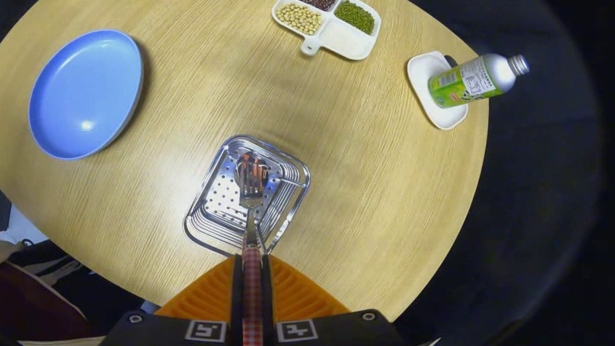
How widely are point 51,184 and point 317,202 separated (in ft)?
1.229

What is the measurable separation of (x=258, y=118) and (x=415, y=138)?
0.230 metres

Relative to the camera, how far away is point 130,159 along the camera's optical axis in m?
0.224

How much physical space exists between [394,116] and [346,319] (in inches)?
12.19

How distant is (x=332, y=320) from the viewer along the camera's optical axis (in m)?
0.071

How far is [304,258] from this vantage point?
0.940 ft

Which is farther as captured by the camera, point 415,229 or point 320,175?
point 415,229

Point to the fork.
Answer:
[252, 197]

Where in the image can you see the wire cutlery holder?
(218, 210)

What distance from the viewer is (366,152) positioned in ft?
1.005

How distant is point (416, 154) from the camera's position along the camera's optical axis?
331 mm

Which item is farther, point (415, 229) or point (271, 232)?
point (415, 229)

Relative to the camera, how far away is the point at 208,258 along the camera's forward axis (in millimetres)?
255

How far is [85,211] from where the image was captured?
20.5cm

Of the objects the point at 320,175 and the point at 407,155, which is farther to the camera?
the point at 407,155

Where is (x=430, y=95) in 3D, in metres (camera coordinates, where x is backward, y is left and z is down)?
(-0.327, -0.205, -0.134)

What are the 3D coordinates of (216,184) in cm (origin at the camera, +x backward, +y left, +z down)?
(-24.7, 9.9, 1.5)

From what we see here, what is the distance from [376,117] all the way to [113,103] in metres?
0.343

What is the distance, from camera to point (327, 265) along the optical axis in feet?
0.974
